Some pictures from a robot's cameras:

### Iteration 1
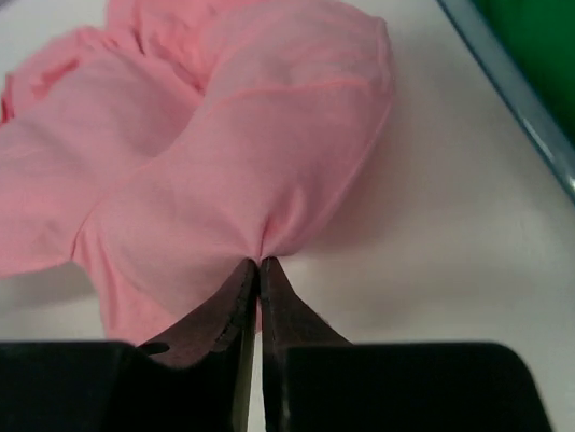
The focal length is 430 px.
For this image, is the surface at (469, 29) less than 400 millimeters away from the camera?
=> yes
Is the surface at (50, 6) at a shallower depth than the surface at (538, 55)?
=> no

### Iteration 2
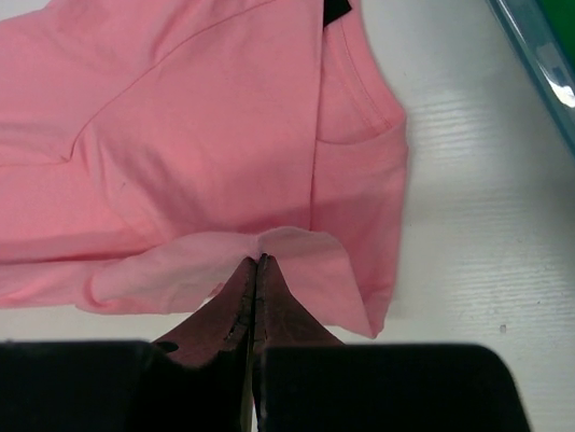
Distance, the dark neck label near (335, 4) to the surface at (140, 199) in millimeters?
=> 183 millimeters
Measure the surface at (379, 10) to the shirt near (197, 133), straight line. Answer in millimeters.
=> 138 millimeters
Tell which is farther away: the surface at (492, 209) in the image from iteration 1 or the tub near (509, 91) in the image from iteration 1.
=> the surface at (492, 209) in the image from iteration 1
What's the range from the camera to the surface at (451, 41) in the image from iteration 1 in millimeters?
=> 314 millimeters
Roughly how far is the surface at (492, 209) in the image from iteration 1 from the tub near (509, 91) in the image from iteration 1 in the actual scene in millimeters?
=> 91 millimeters
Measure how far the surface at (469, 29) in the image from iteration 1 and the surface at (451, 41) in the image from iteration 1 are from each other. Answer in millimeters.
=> 79 millimeters
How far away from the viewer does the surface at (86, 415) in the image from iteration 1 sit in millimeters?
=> 30 millimeters
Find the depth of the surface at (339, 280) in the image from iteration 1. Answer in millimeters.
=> 339 millimeters
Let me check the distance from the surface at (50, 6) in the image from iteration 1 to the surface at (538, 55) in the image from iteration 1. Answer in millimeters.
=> 588 millimeters
